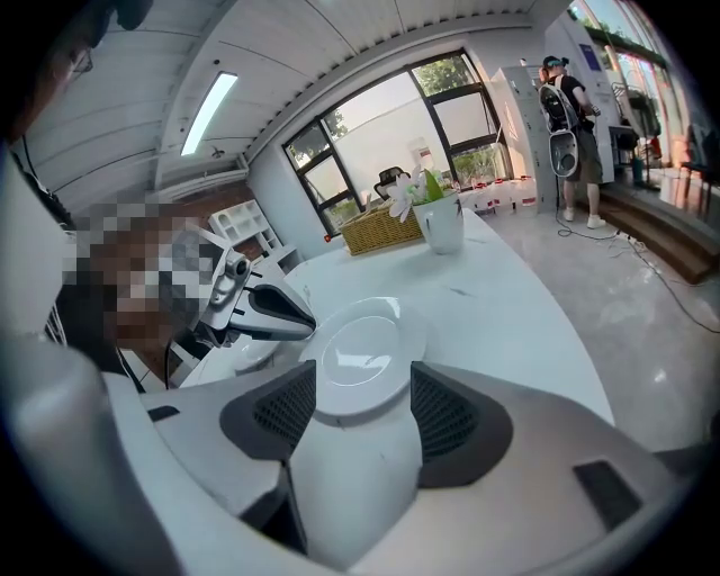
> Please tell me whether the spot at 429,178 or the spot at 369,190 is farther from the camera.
the spot at 369,190
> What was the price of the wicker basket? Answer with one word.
Unknown
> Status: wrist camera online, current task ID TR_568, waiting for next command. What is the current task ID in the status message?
The current task ID is TR_568.
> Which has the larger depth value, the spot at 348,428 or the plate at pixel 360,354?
the plate at pixel 360,354
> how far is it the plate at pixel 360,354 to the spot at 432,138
about 3.154m
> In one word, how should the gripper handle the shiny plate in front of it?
Gently
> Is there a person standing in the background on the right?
Yes, there is.
